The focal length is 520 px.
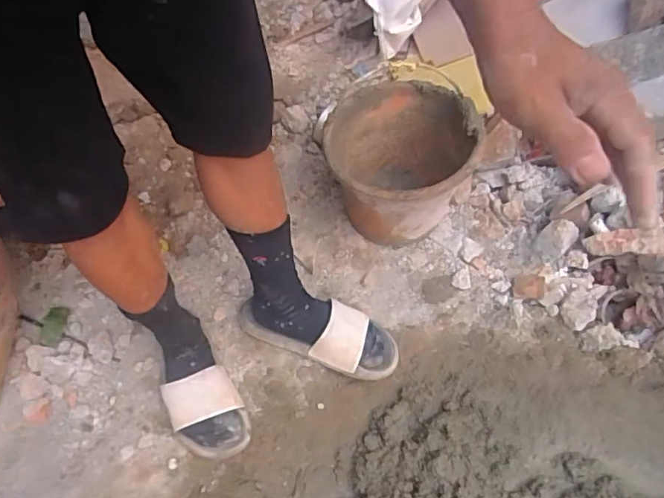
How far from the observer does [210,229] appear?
1.026m

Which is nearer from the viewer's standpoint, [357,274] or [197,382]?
[197,382]

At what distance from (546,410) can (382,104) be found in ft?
2.046

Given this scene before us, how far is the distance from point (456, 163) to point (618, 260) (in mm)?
330

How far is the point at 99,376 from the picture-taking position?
2.726ft

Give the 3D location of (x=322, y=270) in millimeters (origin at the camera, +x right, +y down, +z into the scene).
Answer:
(-19, 43, 988)

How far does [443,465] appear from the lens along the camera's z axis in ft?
2.454

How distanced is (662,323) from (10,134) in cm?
96.0

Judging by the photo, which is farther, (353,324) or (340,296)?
(340,296)

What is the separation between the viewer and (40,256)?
96.1 cm

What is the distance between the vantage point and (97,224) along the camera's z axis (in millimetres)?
527

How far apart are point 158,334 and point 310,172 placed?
1.739 feet

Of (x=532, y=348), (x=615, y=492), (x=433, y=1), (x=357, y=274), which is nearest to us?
(x=615, y=492)

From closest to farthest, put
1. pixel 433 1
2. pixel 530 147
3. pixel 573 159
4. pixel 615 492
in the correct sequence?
pixel 573 159 < pixel 615 492 < pixel 530 147 < pixel 433 1

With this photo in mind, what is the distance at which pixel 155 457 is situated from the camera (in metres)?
0.760

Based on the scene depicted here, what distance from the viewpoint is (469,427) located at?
800 millimetres

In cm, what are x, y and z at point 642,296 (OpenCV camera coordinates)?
(52.0, 8.3, 91.5)

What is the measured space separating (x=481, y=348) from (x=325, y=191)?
17.40 inches

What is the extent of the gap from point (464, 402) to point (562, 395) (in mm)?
156

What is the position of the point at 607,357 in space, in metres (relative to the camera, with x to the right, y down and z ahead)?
(0.449, 0.181, 0.874)

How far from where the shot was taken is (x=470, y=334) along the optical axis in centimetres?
91.5

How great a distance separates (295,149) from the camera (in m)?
1.195

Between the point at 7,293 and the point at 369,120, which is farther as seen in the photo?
the point at 369,120
